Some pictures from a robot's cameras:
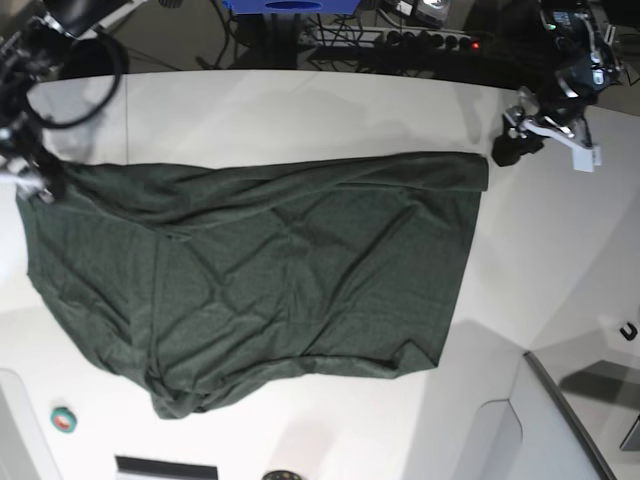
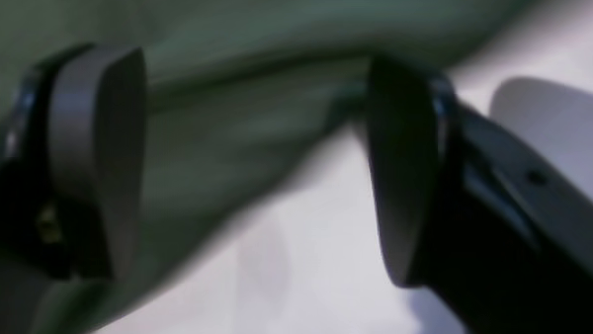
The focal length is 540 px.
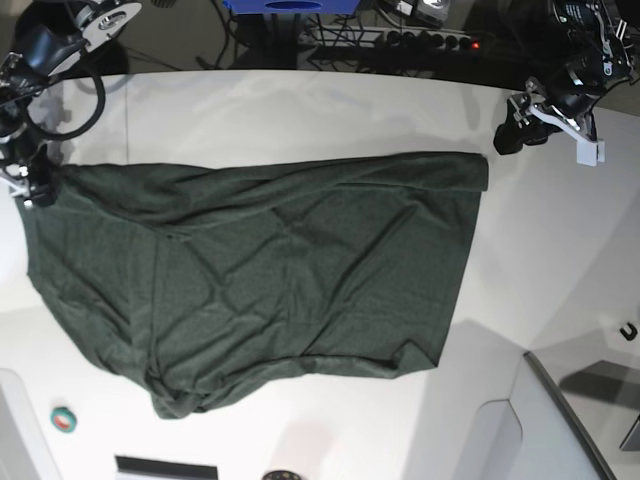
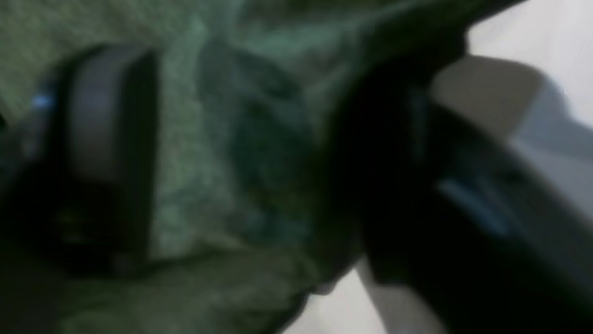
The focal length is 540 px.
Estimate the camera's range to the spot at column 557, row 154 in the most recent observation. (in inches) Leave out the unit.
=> 3.7
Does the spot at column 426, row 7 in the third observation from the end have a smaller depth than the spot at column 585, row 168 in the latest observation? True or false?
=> False.
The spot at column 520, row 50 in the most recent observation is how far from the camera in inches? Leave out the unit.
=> 3.6
